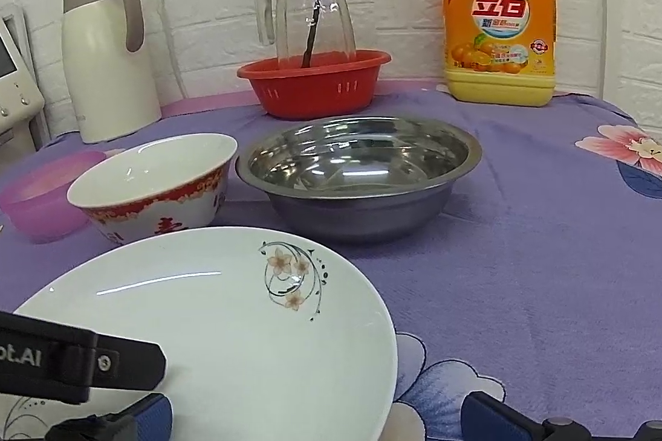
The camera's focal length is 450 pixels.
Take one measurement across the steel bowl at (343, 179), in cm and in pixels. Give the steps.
Real size ≈ 11.1 cm
Edges: (242, 180), (457, 180)
Size in pixels = 457 − 242 = 215 px
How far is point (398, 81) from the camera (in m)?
0.578
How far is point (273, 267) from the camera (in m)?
0.206
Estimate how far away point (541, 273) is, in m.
0.212
